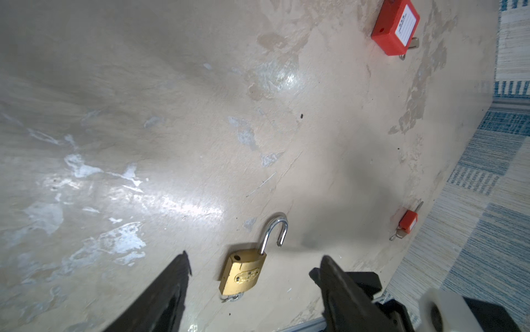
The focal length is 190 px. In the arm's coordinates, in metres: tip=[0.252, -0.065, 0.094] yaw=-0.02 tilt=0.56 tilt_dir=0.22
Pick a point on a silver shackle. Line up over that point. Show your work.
Silver shackle: pixel (280, 218)
Spot straight below the gripper: (202, 193)
Offset right in the image ~ 0.090 m
Offset up in the image ~ -0.058 m
Image right, in the arm's axes = (cos(yaw), sin(yaw)) = (cos(-0.02), sin(-0.02)) = (1.000, -0.020)
Image up, in the arm's axes = (-sin(yaw), cos(yaw)) = (0.020, 1.000)
Move = offset right * image right + offset up * image up = 0.090 * (1.000, -0.020) + (-0.058) * (0.020, 1.000) = (0.089, -0.060) m
Target = tip + move = (0.252, -0.065) + (0.089, -0.060) = (0.341, -0.125) m
Distance to move = sqrt(0.089**2 + (-0.060)**2) = 0.107 m
Lined up before the move (within 0.02 m)? 0.107 >= 0.02, so no
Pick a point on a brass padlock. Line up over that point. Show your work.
Brass padlock: pixel (243, 266)
Spot straight below the gripper: (202, 193)
Offset right in the image ~ 0.032 m
Offset up in the image ~ -0.085 m
Image right, in the arm's axes = (cos(yaw), sin(yaw)) = (cos(-0.02), sin(-0.02)) = (1.000, -0.020)
Image up, in the arm's axes = (-sin(yaw), cos(yaw)) = (0.020, 1.000)
Move = offset right * image right + offset up * image up = 0.032 * (1.000, -0.020) + (-0.085) * (0.020, 1.000) = (0.030, -0.086) m
Target = tip + move = (0.252, -0.065) + (0.030, -0.086) = (0.282, -0.151) m
Distance to move = sqrt(0.030**2 + (-0.086)**2) = 0.091 m
Lined up before the move (within 0.02 m)? 0.091 >= 0.02, so no
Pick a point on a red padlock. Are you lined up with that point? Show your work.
Red padlock: pixel (398, 20)
Spot straight below the gripper: (202, 193)
Offset right in the image ~ 0.210 m
Offset up in the image ~ 0.143 m
Image right, in the arm's axes = (cos(yaw), sin(yaw)) = (cos(-0.02), sin(-0.02)) = (1.000, -0.020)
Image up, in the arm's axes = (-sin(yaw), cos(yaw)) = (0.020, 1.000)
Move = offset right * image right + offset up * image up = 0.210 * (1.000, -0.020) + 0.143 * (0.020, 1.000) = (0.213, 0.139) m
Target = tip + move = (0.252, -0.065) + (0.213, 0.139) = (0.465, 0.074) m
Distance to move = sqrt(0.213**2 + 0.139**2) = 0.254 m
Lined up (within 0.02 m)? 0.254 >= 0.02, so no
